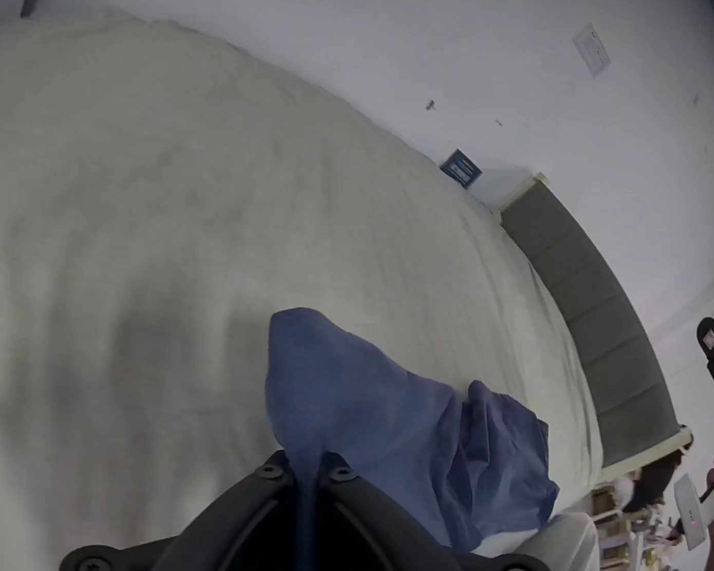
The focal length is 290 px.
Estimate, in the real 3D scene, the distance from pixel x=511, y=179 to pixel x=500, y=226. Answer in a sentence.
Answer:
The direct distance between pixel x=511, y=179 and pixel x=500, y=226 works out to 28.1 cm.
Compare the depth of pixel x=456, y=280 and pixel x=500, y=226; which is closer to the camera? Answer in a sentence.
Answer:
Looking at pixel x=456, y=280 and pixel x=500, y=226, the camera sits closer to pixel x=456, y=280.
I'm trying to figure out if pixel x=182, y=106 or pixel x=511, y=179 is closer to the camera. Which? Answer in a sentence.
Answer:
Comparing pixel x=182, y=106 and pixel x=511, y=179, the smaller distance from the camera belongs to pixel x=182, y=106.
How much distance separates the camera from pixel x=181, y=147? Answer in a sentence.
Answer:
Seen from the camera, pixel x=181, y=147 lies at a depth of 24.1 cm.
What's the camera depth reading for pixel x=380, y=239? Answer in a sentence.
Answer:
The scene depth at pixel x=380, y=239 is 38.0 cm.
